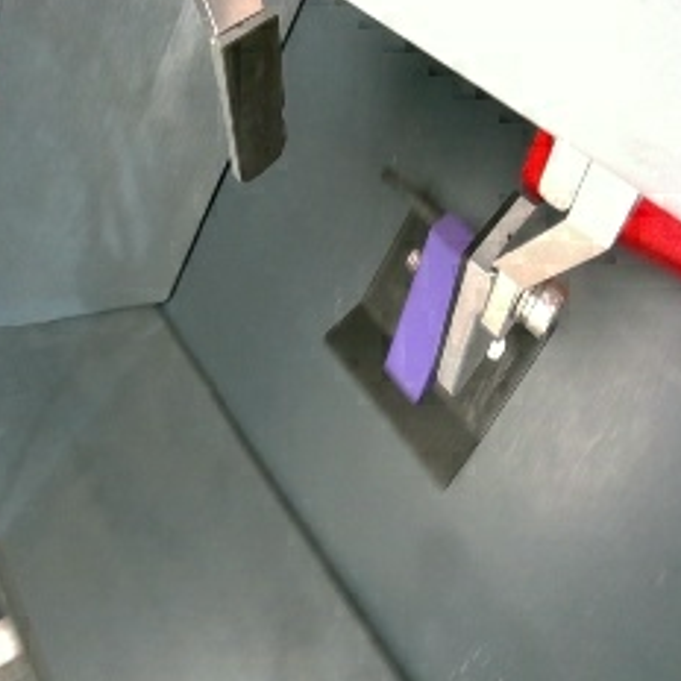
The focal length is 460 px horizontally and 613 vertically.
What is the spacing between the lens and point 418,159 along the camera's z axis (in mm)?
349

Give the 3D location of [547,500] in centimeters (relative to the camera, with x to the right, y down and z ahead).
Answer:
(13.9, 8.1, 31.2)

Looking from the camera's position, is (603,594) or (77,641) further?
(77,641)

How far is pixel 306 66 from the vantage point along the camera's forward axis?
0.392 meters

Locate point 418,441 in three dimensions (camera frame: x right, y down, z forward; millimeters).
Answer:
(53, 52, 317)

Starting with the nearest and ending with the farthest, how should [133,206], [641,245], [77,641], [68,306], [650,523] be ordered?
[641,245], [650,523], [77,641], [133,206], [68,306]

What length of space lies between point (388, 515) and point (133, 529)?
0.710 feet

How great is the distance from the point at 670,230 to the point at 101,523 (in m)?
0.432

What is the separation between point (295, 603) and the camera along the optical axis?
36.9 cm

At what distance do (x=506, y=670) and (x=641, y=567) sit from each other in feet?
0.345

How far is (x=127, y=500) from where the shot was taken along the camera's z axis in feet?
1.293

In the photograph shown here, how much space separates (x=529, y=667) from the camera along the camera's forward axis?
319 mm

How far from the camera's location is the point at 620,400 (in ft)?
0.957

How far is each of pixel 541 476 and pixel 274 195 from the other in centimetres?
27.5

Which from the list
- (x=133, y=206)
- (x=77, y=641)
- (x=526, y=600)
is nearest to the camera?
(x=526, y=600)

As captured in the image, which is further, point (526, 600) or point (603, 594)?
point (526, 600)

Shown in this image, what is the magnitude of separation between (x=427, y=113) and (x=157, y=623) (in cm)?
36.4

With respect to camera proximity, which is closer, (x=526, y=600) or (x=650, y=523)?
(x=650, y=523)

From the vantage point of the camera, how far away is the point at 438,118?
341 millimetres

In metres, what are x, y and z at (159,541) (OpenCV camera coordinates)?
(-0.152, 0.128, 0.382)

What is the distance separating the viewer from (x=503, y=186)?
1.054 feet

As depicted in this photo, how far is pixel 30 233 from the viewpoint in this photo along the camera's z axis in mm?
429

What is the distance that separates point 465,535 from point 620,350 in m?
0.141
